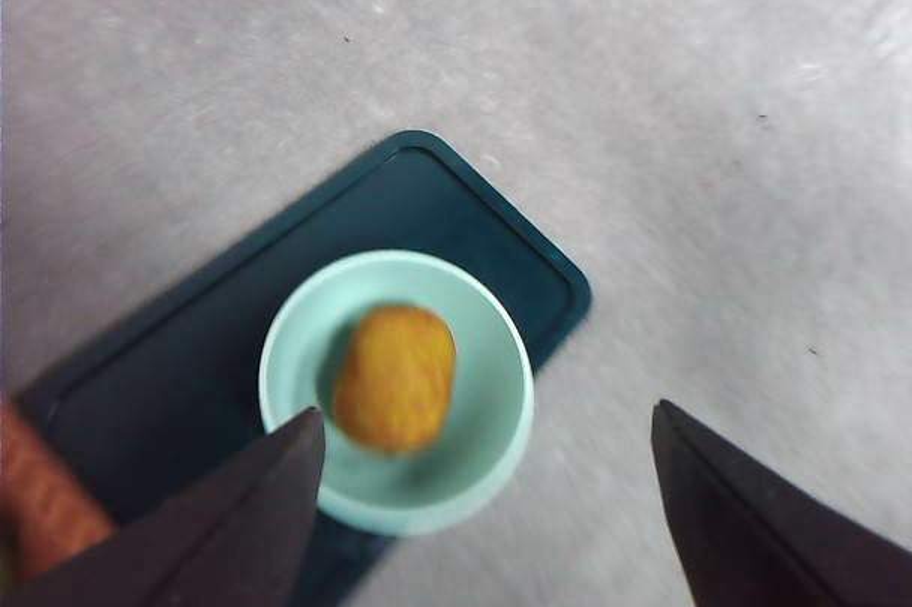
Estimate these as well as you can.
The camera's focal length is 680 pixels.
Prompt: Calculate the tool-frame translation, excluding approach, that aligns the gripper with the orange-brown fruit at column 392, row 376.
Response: left: 4.6 cm, then down: 8.6 cm

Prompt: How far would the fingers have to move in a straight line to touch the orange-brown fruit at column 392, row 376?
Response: around 19.1 cm

